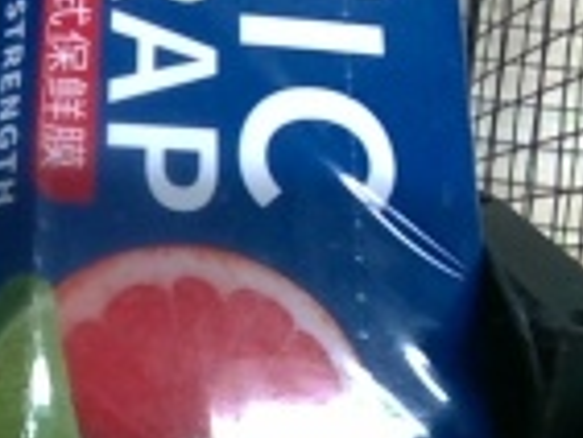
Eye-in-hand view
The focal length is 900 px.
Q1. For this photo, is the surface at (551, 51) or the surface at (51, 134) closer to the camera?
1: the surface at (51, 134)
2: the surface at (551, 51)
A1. 1

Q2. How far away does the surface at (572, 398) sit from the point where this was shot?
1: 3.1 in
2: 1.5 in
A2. 1

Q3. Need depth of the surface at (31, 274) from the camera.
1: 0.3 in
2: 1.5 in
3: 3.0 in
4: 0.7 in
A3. 3

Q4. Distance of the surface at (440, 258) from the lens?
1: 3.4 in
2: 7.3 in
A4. 1

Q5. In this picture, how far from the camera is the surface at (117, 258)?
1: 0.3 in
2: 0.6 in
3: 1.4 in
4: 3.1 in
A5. 4

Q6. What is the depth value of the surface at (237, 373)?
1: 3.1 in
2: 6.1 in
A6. 1

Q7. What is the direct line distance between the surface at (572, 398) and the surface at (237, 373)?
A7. 1.0 in.

